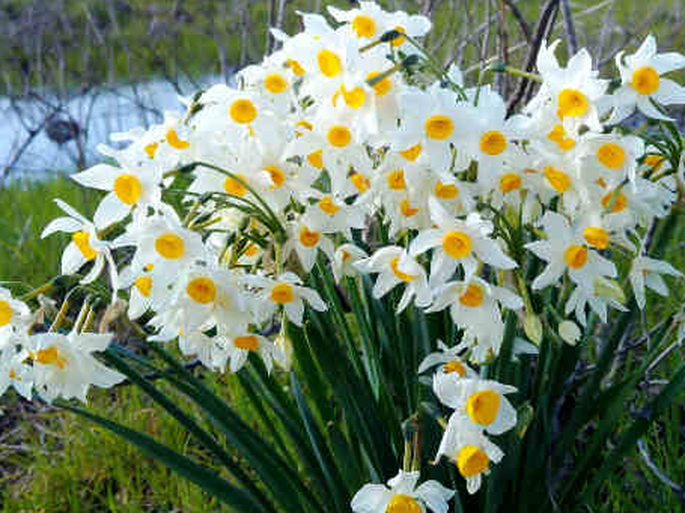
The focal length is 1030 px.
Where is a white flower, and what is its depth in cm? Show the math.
Pixel: (458, 244)
Opposite edges: (419, 235), (515, 262)
Apparent span = sqrt((515 - 419)**2 + (262 - 235)**2) = 100 px
Actual span ~ 3.9 cm
Distance = focal length * actual span / apparent span = 1030 * 3.9 / 100 = 40.2 cm
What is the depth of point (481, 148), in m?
0.40
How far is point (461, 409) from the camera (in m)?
0.42
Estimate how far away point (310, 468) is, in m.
0.56
